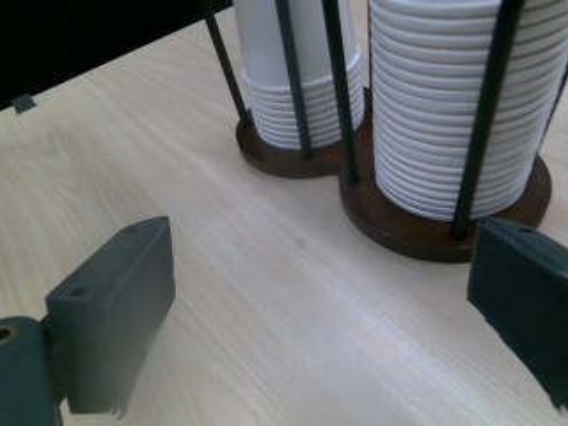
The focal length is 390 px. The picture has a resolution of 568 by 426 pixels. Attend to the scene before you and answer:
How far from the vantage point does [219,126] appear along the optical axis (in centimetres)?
31.0

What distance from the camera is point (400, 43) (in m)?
0.14

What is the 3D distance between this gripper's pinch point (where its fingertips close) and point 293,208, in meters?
0.11

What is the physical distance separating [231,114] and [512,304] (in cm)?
27.5

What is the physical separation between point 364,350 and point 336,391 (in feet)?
0.07

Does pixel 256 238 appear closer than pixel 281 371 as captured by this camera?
No

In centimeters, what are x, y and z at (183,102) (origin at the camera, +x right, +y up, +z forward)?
(-9.2, 10.2, 35.3)

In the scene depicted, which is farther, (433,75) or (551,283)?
(433,75)

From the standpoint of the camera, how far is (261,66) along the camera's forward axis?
0.711 feet

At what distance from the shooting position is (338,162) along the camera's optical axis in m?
0.23

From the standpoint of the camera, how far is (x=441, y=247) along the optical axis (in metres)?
0.17

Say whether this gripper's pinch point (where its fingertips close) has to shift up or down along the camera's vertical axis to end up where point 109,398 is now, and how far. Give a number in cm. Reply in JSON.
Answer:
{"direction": "down", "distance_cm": 2.6}

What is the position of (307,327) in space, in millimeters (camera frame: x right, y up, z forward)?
(11, -51, 170)

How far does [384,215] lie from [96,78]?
39.5cm

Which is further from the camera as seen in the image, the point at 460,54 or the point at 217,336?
the point at 217,336

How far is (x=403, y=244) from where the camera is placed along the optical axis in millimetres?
182

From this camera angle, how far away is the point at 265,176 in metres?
0.25

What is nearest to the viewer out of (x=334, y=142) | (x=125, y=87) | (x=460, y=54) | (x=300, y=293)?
(x=460, y=54)

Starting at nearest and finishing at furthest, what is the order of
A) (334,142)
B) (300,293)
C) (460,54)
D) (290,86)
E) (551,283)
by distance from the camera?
(551,283)
(460,54)
(300,293)
(290,86)
(334,142)

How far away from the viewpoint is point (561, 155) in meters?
0.22

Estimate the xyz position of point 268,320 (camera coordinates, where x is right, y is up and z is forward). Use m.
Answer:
(-0.007, -0.049, 0.176)

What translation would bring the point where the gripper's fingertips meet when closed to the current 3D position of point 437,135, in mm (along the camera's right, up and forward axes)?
(52, 37, 41)

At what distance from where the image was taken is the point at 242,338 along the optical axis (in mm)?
173

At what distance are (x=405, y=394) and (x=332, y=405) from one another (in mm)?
27

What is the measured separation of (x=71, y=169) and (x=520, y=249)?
31.9 centimetres

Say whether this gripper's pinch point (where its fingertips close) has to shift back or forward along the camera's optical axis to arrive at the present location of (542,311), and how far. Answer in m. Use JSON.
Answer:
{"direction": "back", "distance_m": 0.040}

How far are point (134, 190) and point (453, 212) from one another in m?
0.21
